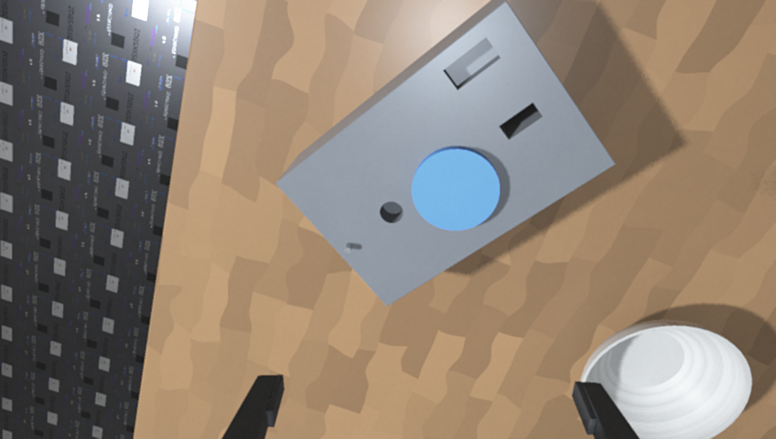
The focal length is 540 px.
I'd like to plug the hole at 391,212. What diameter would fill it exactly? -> ~1.5 centimeters
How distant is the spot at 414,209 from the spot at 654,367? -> ~25.2 centimeters
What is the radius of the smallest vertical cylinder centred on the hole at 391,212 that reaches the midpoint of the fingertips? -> ~4.1 centimeters
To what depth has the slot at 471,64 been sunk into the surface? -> ~1.3 centimeters
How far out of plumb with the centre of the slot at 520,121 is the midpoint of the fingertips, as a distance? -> ~5.3 centimeters
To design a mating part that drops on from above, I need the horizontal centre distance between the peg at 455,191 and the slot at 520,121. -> ~5.3 centimeters
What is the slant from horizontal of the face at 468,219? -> ~0°
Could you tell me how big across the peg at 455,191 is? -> ~5.1 centimeters
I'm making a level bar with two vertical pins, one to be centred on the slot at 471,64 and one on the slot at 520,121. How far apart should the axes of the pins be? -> ~4.2 centimeters
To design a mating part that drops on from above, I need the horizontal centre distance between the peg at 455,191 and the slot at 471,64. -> ~7.2 centimeters
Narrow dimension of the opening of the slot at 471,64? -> ~1.4 centimeters
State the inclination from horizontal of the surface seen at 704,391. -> ~45°
